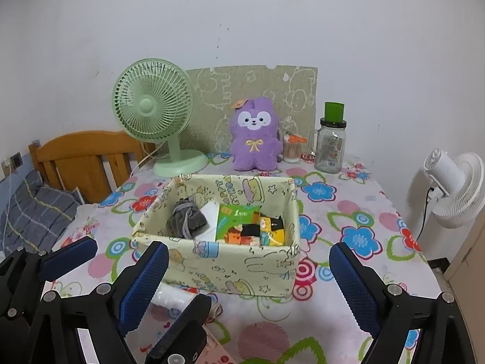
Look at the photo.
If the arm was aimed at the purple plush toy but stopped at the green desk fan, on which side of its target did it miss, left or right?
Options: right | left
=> left
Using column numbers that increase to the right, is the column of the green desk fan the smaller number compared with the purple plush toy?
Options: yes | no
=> yes
